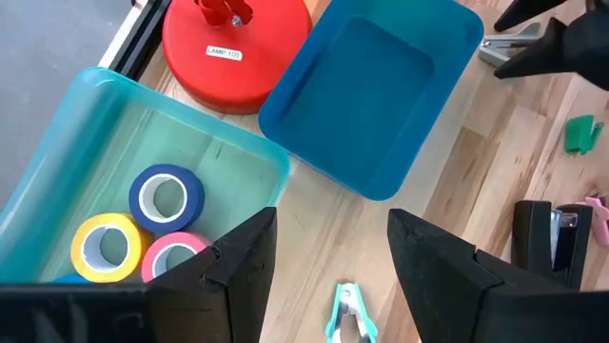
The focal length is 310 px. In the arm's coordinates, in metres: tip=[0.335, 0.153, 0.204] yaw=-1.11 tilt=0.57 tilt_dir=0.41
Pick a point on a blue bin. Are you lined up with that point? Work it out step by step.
Blue bin: at (354, 105)
Going straight down, the gripper lands at: (311, 237)
Error right in the image ≈ 0.043 m
Error up in the image ≈ 0.132 m
Image right, in the arm's axes = (cos(yaw), sin(yaw)) = (cos(-1.11), sin(-1.11)) = (0.445, -0.896)
Image up, in the arm's axes = (-sin(yaw), cos(yaw)) = (0.896, 0.445)
Move = error right × image right + error up × image up = 0.043 × (0.445, -0.896) + 0.132 × (0.896, 0.445) = (0.137, 0.020) m
Goal = tip + move = (0.335, 0.153) + (0.137, 0.020) = (0.472, 0.173) m
Length of the move = √(0.137² + 0.020²) = 0.138 m
Lined up (within 0.02 m)? 0.138 ≥ 0.02, so no
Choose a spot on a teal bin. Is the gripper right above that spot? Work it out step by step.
Teal bin: at (124, 129)
Going straight down, the gripper lands at: (311, 237)
Error right in the image ≈ -0.186 m
Error up in the image ≈ 0.104 m
Image right, in the arm's axes = (cos(yaw), sin(yaw)) = (cos(-1.11), sin(-1.11)) = (0.445, -0.896)
Image up, in the arm's axes = (-sin(yaw), cos(yaw)) = (0.896, 0.445)
Move = error right × image right + error up × image up = -0.186 × (0.445, -0.896) + 0.104 × (0.896, 0.445) = (0.010, 0.213) m
Goal = tip + move = (0.335, 0.153) + (0.010, 0.213) = (0.345, 0.366) m
Length of the move = √(0.010² + 0.213²) = 0.213 m
Lined up (within 0.02 m)? 0.213 ≥ 0.02, so no
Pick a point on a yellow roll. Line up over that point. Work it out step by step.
Yellow roll: at (98, 271)
Going straight down, the gripper lands at: (311, 237)
Error right in the image ≈ -0.188 m
Error up in the image ≈ -0.030 m
Image right, in the arm's axes = (cos(yaw), sin(yaw)) = (cos(-1.11), sin(-1.11)) = (0.445, -0.896)
Image up, in the arm's axes = (-sin(yaw), cos(yaw)) = (0.896, 0.445)
Move = error right × image right + error up × image up = -0.188 × (0.445, -0.896) + (-0.030) × (0.896, 0.445) = (-0.111, 0.155) m
Goal = tip + move = (0.335, 0.153) + (-0.111, 0.155) = (0.224, 0.308) m
Length of the move = √((-0.111)² + 0.155²) = 0.191 m
Already lined up (within 0.02 m)? 0.191 ≥ 0.02, so no
